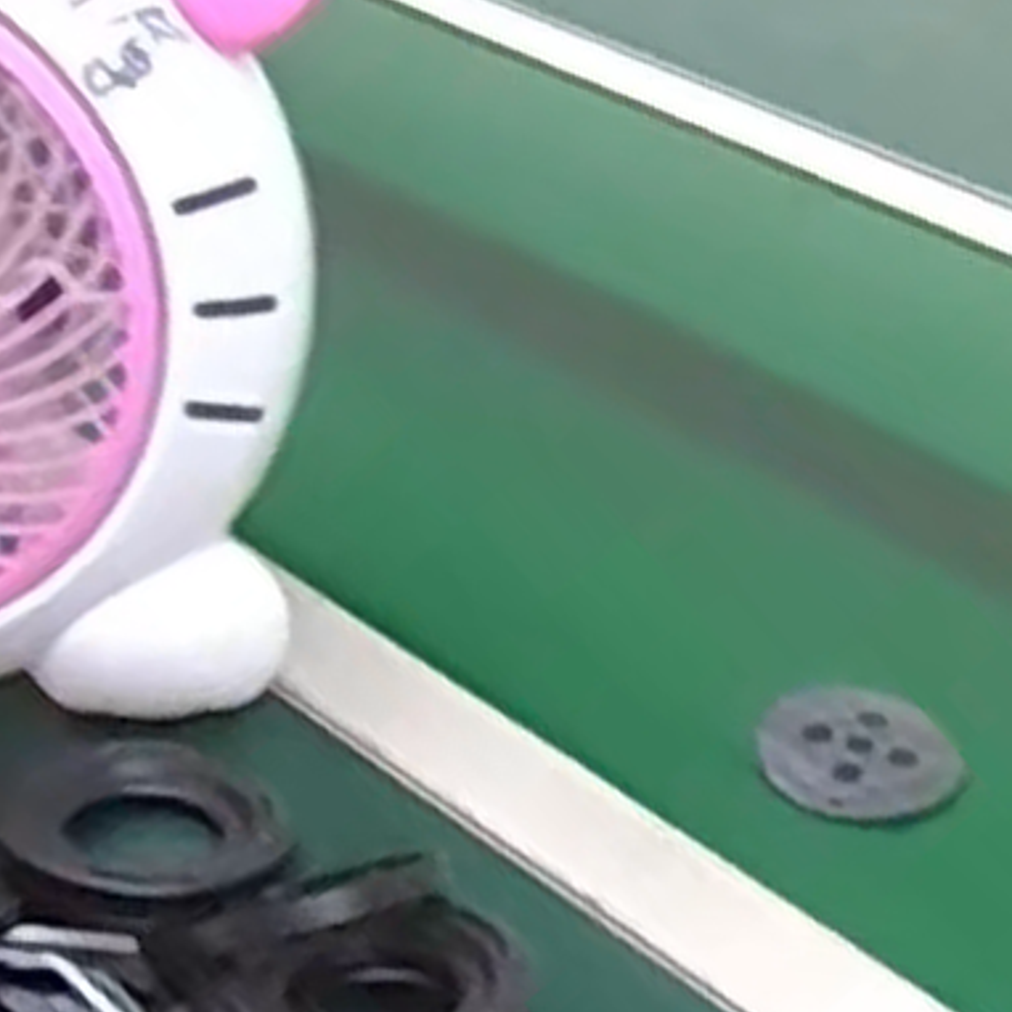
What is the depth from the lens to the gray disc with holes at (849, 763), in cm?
63.9
